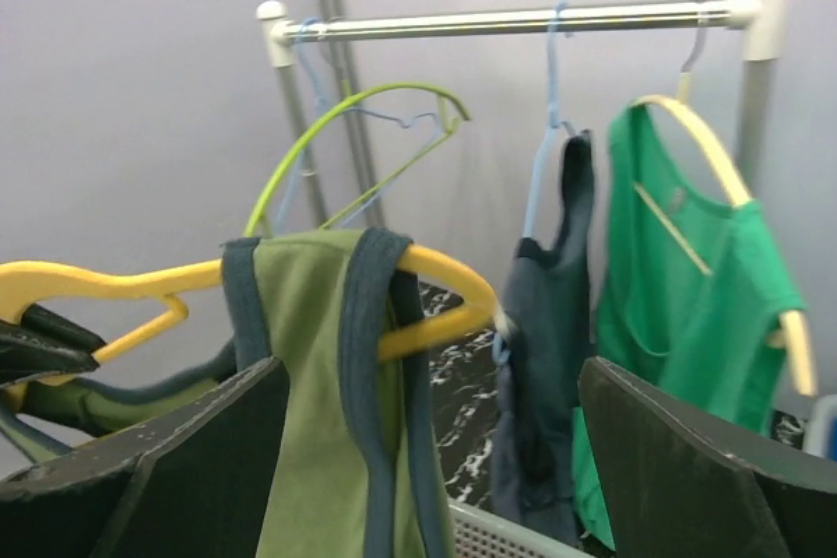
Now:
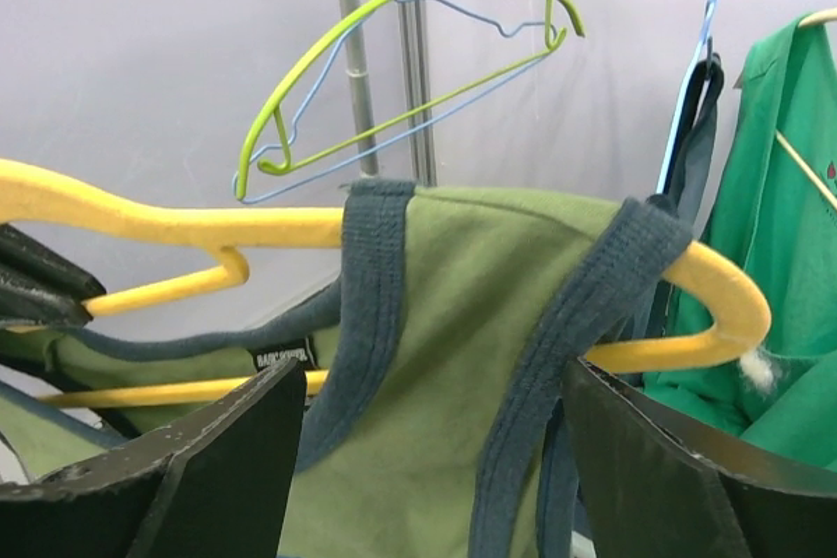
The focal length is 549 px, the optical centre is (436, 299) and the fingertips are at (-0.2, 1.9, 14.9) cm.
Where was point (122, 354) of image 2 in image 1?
[128, 400]
